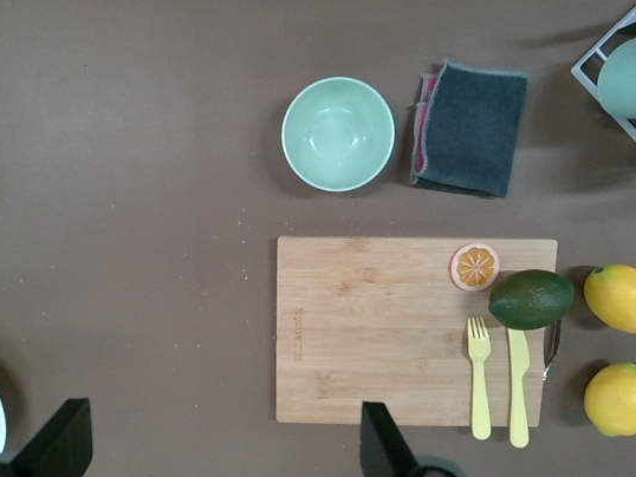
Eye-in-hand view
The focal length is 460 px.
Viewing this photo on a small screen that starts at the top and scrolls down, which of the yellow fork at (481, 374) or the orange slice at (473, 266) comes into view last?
the yellow fork
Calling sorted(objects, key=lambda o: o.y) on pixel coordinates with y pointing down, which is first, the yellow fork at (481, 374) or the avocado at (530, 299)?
the avocado
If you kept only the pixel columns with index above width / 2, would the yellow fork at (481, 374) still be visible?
yes
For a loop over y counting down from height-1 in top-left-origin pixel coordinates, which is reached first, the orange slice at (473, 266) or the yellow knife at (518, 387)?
the yellow knife
